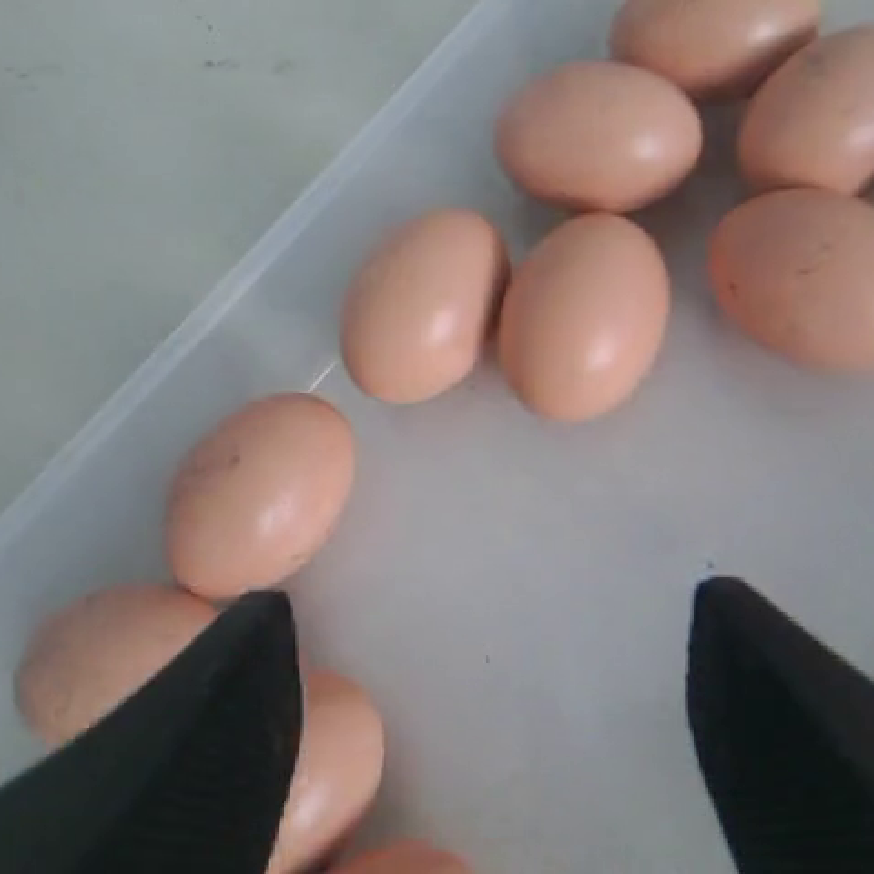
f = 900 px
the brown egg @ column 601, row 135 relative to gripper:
right by 3.3 cm, up by 5.6 cm, forward by 15.0 cm
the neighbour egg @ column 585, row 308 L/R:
right
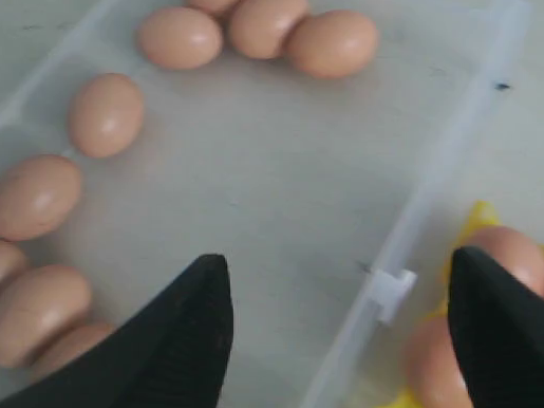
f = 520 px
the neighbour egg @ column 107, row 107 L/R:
left
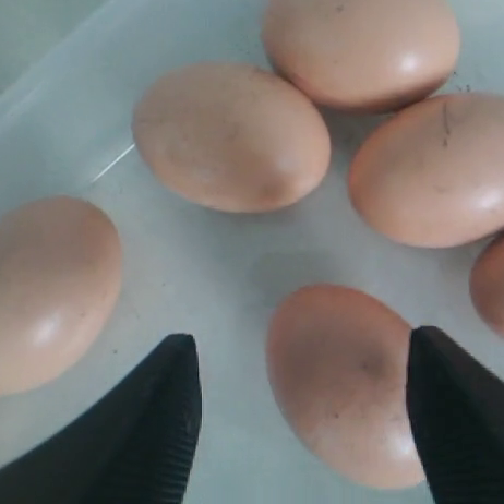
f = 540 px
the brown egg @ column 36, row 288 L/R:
left
